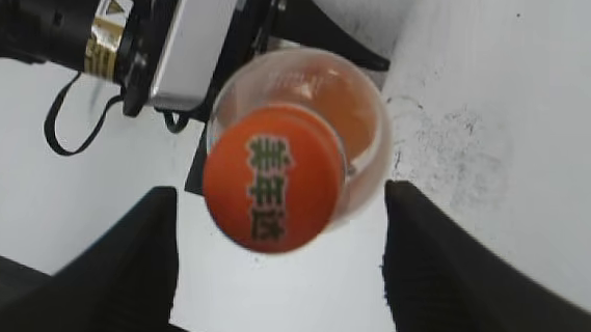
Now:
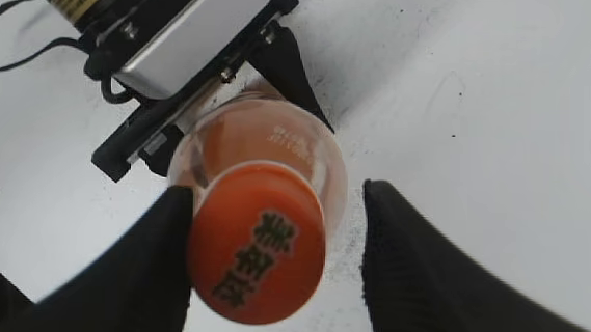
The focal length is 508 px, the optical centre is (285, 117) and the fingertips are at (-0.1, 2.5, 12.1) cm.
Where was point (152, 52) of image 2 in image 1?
[165, 68]
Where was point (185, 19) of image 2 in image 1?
[178, 25]
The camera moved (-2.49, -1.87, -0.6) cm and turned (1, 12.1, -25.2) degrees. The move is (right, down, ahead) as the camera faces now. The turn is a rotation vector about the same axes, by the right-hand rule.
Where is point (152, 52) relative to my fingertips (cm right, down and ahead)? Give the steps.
Match in image 1: (165, 68)
Lens distortion: small
With the camera's turn undone = (165, 68) rotated by (-1, -12.1, 25.2) degrees = (82, 0)
Parallax in x = 82 - 152 = -70 px
Pixels from centre = 82 - 285 = -203 px
Depth = (focal length × move right - pixels from centre × move ahead) / parallax = (508 × (-2.49) - (-203) × (-0.6)) / (-70) = (-1264.92 - 121.8) / (-70) = -1386.72 / (-70) = 19.8 cm
Right of the camera = (x - centre x) × depth / focal length = (152 - 285) × 19.8 / 508 = -5.2 cm
Down from the camera = (y - centre y) × depth / focal length = (52 - 117) × 19.8 / 508 = -2.5 cm
From the fingertips = (right, down, depth) - fingertips = (-5.2, -2.5, 19.8) - (-0.1, 2.5, 12.1) = (-5.1, -5.0, 7.7) cm
Is that point where the fingertips would close? no
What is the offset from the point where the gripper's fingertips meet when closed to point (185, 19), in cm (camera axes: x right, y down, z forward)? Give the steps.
Match in image 1: (178, 25)
Lens distortion: small
With the camera's turn undone = (178, 25) rotated by (-1, -12.1, 25.2) degrees = (115, -34)
Parallax in x = 115 - 185 = -70 px
Pixels from centre = 115 - 285 = -170 px
Depth = (focal length × move right - pixels from centre × move ahead) / parallax = (508 × (-2.49) - (-170) × (-0.6)) / (-70) = (-1264.92 - 102) / (-70) = -1366.92 / (-70) = 19.5 cm
Right of the camera = (x - centre x) × depth / focal length = (185 - 285) × 19.5 / 508 = -3.8 cm
Down from the camera = (y - centre y) × depth / focal length = (19 - 117) × 19.5 / 508 = -3.8 cm
From the fingertips = (right, down, depth) - fingertips = (-3.8, -3.8, 19.5) - (-0.1, 2.5, 12.1) = (-3.7, -6.3, 7.4) cm
Is that point where the fingertips would close? no
